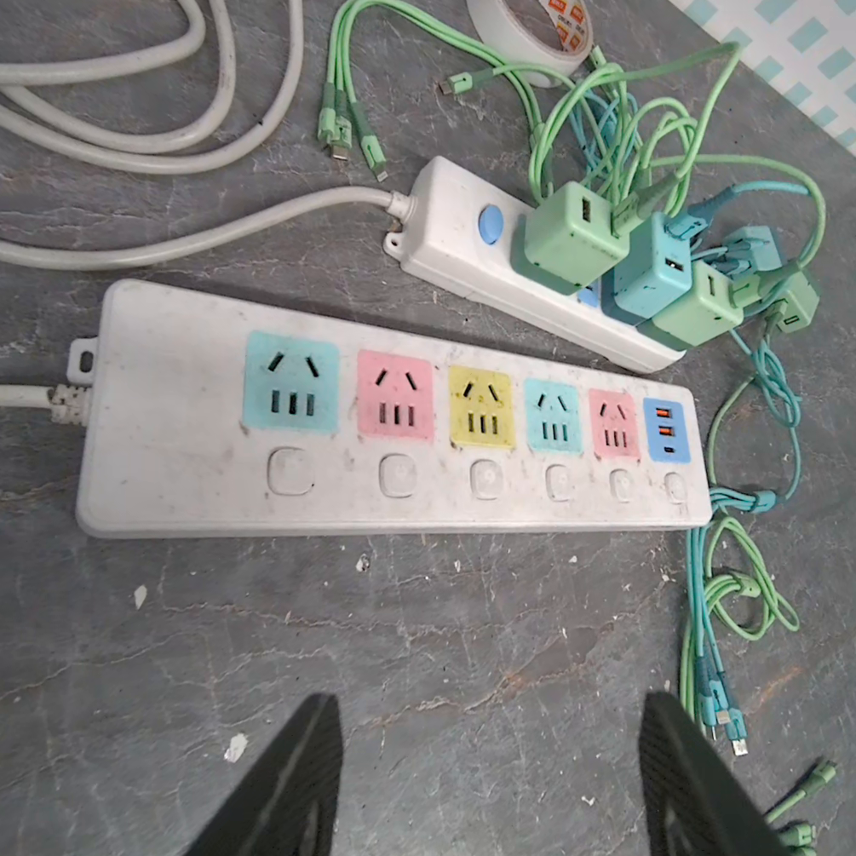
Measured from the camera, the long power strip near <170, 404> is 18.6 centimeters away.
Lining the jaws up with the long power strip near <170, 404> requires a translation of 10.2 centimeters to the left and 0.4 centimeters up.
